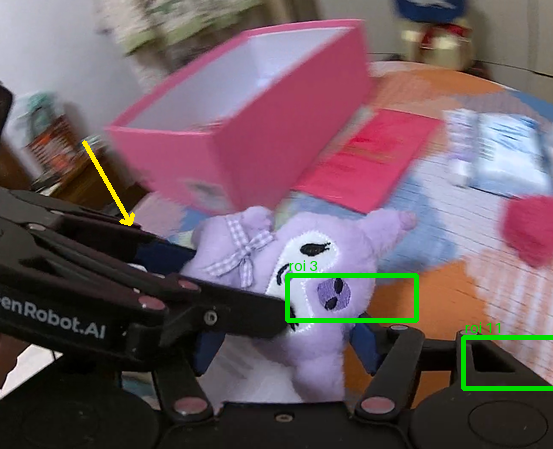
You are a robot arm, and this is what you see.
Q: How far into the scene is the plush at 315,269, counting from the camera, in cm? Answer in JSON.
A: {"answer_cm": 13.1}
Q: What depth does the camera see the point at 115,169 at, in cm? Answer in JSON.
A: {"answer_cm": 114.7}
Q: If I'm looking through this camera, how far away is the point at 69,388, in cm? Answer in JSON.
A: {"answer_cm": 5.2}
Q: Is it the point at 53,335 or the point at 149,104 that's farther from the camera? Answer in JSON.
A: {"answer": "point at 149,104"}
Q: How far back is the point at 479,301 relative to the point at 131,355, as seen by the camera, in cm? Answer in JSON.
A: {"answer_cm": 11.0}
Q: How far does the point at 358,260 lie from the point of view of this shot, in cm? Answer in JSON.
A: {"answer_cm": 13.3}
